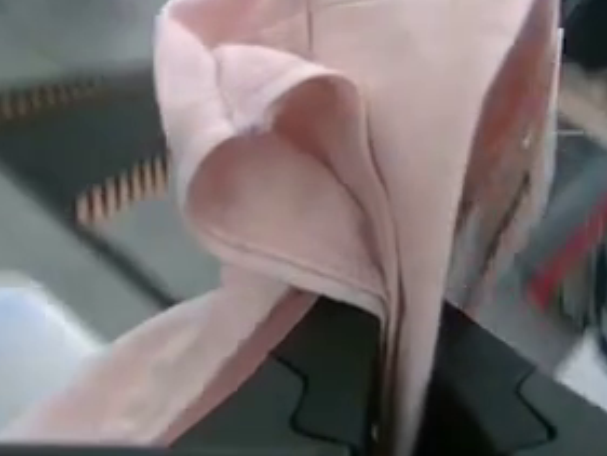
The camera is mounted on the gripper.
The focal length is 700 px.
What's the distance to point (20, 396) from the camera position? (in centimetres) Roughly is fine.
=> about 44 cm
What's the distance to point (320, 277) from the camera position? (in centimetres) Roughly is fine.
=> about 9 cm
What's the distance to point (357, 193) from the camera position? (in centimetres) Roughly is fine.
=> about 9 cm
What's the distance to point (376, 240) from the camera position? (in centimetres) Roughly is fine.
=> about 9 cm
What's the distance to point (132, 249) from the camera position? (in centimetres) Roughly is fine.
=> about 206 cm
What's the distance to point (52, 340) from the camera position? (in centimetres) Roughly is fine.
=> about 42 cm
From point (320, 277), how far is point (376, 240)? (in centimetres) Roughly is fine.
=> about 1 cm
